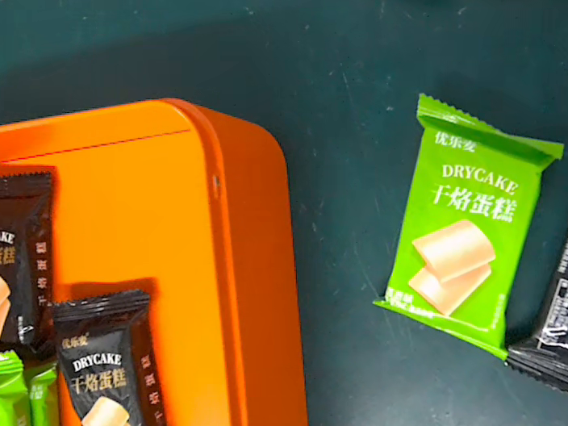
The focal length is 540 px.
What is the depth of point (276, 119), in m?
0.236
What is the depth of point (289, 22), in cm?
23.5
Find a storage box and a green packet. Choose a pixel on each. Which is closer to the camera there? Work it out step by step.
Storage box: pixel (170, 175), depth ≈ 25.4 cm
Green packet: pixel (471, 206), depth ≈ 19.7 cm
Compare the depths: 19.7 < 25.4
Answer: green packet
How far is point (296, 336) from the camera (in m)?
0.230
